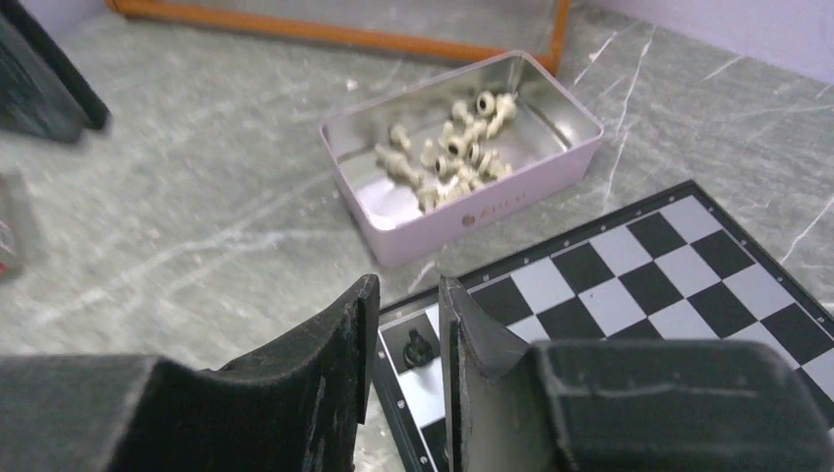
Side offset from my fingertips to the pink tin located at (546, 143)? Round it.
Right by 4 inches
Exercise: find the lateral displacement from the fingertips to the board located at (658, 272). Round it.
Right by 6 inches
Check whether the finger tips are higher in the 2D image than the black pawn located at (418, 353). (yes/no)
Yes
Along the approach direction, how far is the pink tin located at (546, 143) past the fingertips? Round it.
Roughly 9 inches
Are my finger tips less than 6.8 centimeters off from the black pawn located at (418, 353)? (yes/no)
No
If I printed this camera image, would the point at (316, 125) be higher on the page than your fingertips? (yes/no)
Yes
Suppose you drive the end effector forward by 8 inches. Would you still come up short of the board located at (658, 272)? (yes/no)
No
